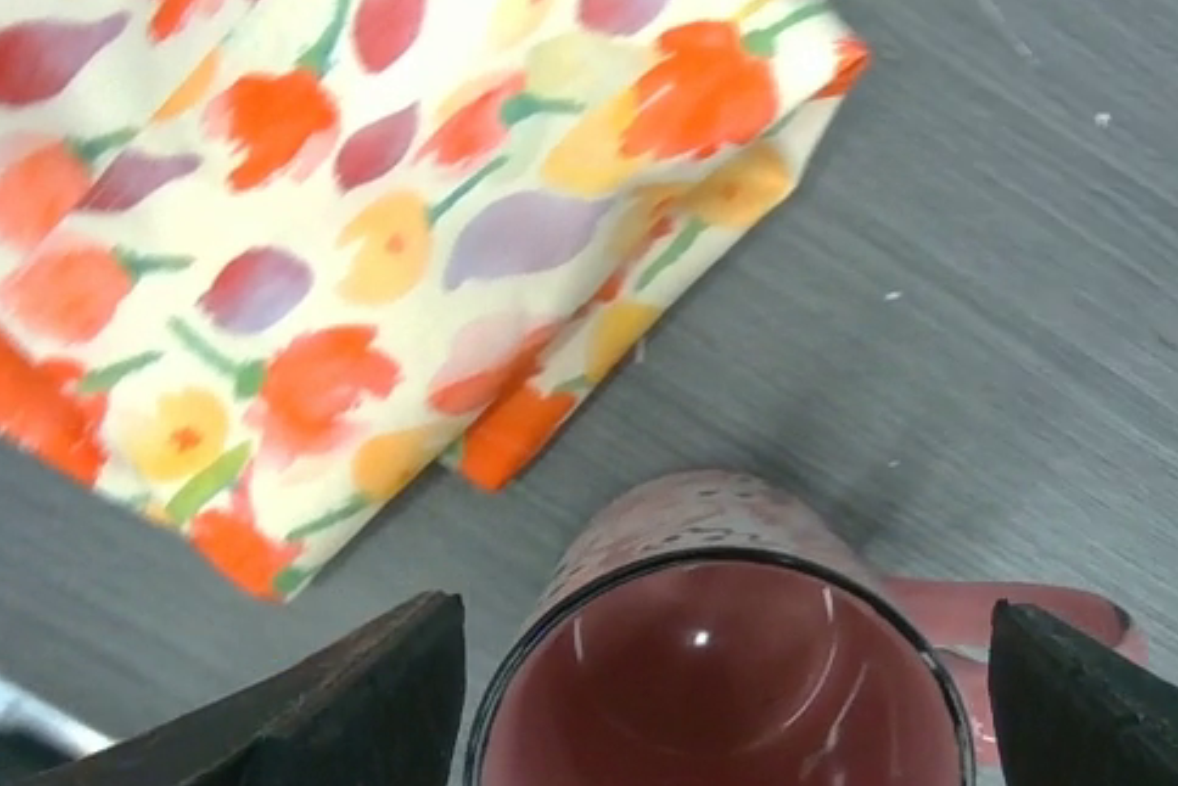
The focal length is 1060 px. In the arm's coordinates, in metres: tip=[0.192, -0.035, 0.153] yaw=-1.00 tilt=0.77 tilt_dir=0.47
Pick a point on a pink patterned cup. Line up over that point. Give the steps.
Pink patterned cup: pixel (728, 740)
Spot straight below the gripper: (680, 517)
Error right in the image ≈ 0.012 m
Error up in the image ≈ -0.060 m
Image right, in the arm's axes = (cos(yaw), sin(yaw)) = (cos(-1.00), sin(-1.00)) = (0.540, -0.841)
Image up, in the arm's axes = (-sin(yaw), cos(yaw)) = (0.841, 0.540)
Move = error right × image right + error up × image up = 0.012 × (0.540, -0.841) + (-0.060) × (0.841, 0.540) = (-0.044, -0.042) m
New position = tip + move = (0.192, -0.035) + (-0.044, -0.042) = (0.148, -0.077) m
Distance to move = √((-0.044)² + (-0.042)²) = 0.061 m
Lined up before moving (within 0.02 m)? 0.061 ≥ 0.02, so no
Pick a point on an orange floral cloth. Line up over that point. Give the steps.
Orange floral cloth: pixel (271, 188)
Spot straight below the gripper: (680, 517)
Error right in the image ≈ -0.095 m
Error up in the image ≈ 0.081 m
Image right, in the arm's axes = (cos(yaw), sin(yaw)) = (cos(-1.00), sin(-1.00)) = (0.540, -0.841)
Image up, in the arm's axes = (-sin(yaw), cos(yaw)) = (0.841, 0.540)
Move = error right × image right + error up × image up = -0.095 × (0.540, -0.841) + 0.081 × (0.841, 0.540) = (0.017, 0.124) m
New position = tip + move = (0.192, -0.035) + (0.017, 0.124) = (0.209, 0.089) m
Distance to move = √(0.017² + 0.124²) = 0.125 m
Lined up before moving (within 0.02 m)? 0.125 ≥ 0.02, so no
